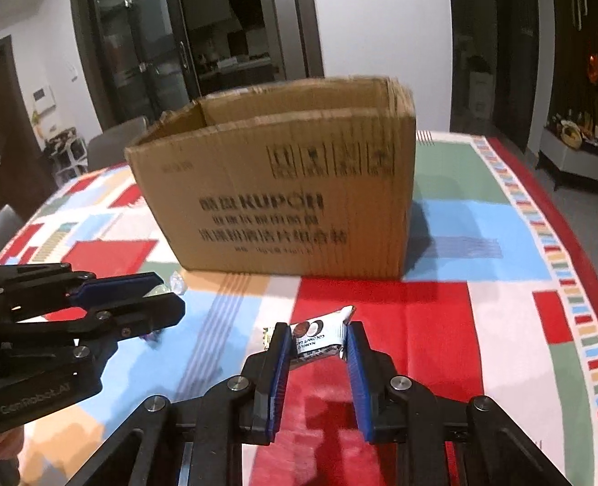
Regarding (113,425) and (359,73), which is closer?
(113,425)

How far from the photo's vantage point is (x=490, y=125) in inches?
95.90

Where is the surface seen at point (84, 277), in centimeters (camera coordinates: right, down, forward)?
(-12.9, 1.9, 13.1)

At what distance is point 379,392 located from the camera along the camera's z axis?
0.07 metres

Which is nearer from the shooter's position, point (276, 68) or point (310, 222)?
point (310, 222)

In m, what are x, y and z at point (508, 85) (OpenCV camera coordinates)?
(2.138, -1.699, 1.971)

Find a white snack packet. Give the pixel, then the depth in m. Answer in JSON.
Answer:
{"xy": [320, 337], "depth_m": 0.113}

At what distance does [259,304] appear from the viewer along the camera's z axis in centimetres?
24.6

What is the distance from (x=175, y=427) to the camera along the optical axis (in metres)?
0.06

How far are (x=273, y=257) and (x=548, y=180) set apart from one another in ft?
7.86

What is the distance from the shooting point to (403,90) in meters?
0.19

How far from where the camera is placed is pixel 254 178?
0.632ft

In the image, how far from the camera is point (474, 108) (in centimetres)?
250.9

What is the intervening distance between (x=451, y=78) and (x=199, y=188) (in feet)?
4.20

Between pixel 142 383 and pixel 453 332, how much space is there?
26.8 centimetres

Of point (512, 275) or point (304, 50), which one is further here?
point (304, 50)

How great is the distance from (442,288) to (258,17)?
12.554 feet

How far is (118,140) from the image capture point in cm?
74.6
